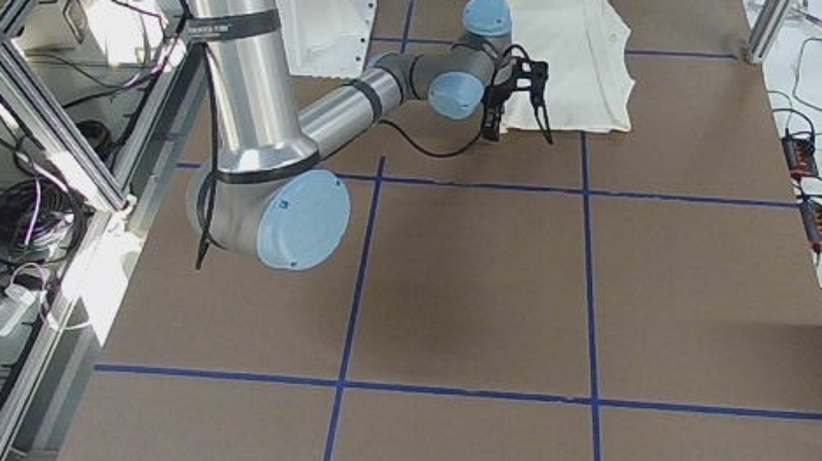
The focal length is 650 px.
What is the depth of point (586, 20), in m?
1.50
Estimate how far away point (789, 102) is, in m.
1.49
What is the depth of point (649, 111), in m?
1.36
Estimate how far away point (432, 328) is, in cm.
107.1
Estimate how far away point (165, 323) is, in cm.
107.4
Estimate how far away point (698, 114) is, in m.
1.35
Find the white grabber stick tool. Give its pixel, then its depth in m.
(800, 6), 1.666 m
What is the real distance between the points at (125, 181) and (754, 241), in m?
1.92
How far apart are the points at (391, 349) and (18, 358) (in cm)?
134.0
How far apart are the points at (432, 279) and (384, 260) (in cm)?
9.5
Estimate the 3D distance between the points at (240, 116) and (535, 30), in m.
0.94
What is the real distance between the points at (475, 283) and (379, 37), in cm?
66.4
